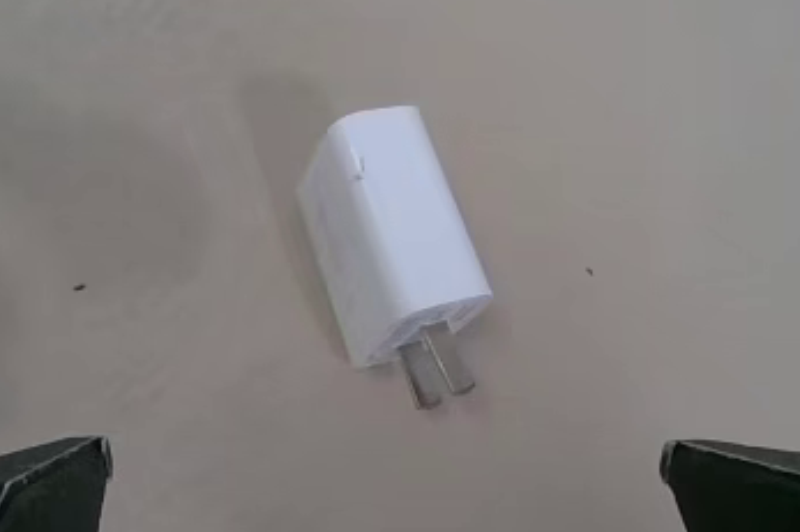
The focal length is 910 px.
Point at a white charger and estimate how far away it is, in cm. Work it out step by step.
Pixel: (386, 229)
Edge pixels: (349, 115), (439, 381)
Size in the image = sqrt((439 - 349)^2 + (381 - 115)^2) = 281 px
Real size: about 6.7 cm
Distance from the camera = focal length * real size / size in the image = 910 * 6.7 / 281 = 21.7 cm
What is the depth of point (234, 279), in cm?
22.0
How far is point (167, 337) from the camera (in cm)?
21.1
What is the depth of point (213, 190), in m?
0.225
